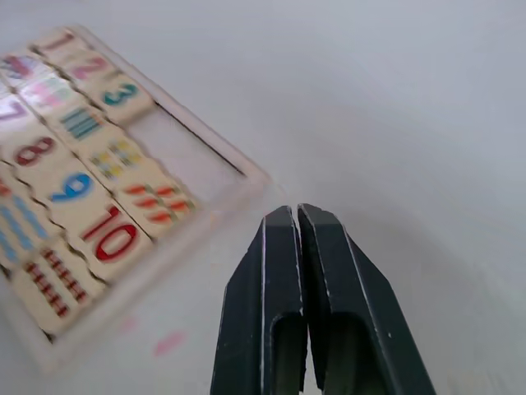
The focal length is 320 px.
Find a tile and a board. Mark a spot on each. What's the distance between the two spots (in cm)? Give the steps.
Tile: pixel (121, 98), depth ≈ 19.4 cm
Board: pixel (95, 206), depth ≈ 15.9 cm
Gap across the image ≈ 6.5 cm
Depth gap = 19.4 - 15.9 = 3.5 cm
Total distance = sqrt(gap across the image^2 + depth gap^2) = sqrt(6.5^2 + 3.5^2) = 7.4 cm
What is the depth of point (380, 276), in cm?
6.7
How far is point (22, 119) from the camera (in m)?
0.186
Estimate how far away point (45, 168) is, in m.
0.169
